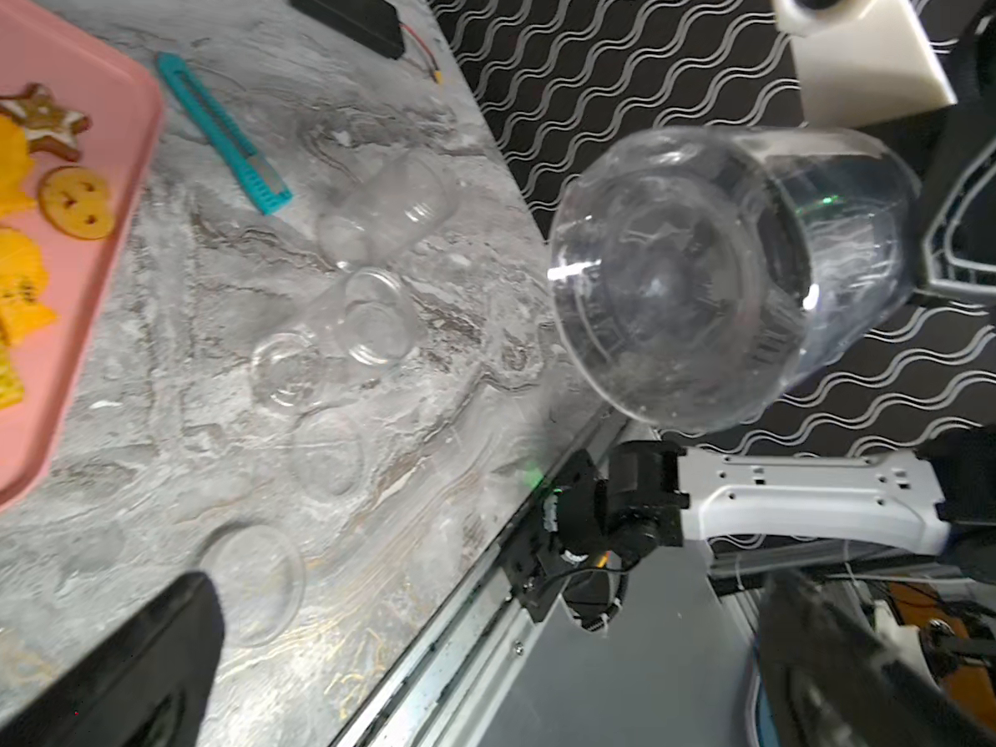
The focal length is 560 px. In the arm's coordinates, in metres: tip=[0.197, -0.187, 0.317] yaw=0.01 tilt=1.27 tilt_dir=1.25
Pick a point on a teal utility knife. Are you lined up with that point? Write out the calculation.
Teal utility knife: pixel (264, 184)
Spot straight below the gripper: (20, 701)
Gap right in the image ≈ 0.022 m
Gap up in the image ≈ 0.334 m
Image right, in the arm's axes = (cos(yaw), sin(yaw)) = (cos(0.01), sin(0.01)) = (1.000, 0.010)
Image up, in the arm's axes = (-sin(yaw), cos(yaw)) = (-0.010, 1.000)
Move = gap right × image right + gap up × image up = 0.022 × (1.000, 0.010) + 0.334 × (-0.010, 1.000) = (0.019, 0.334) m
New position = tip + move = (0.197, -0.187) + (0.019, 0.334) = (0.216, 0.147) m
Distance to move = √(0.019² + 0.334²) = 0.335 m
Lined up (within 0.02 m)? 0.335 ≥ 0.02, so no
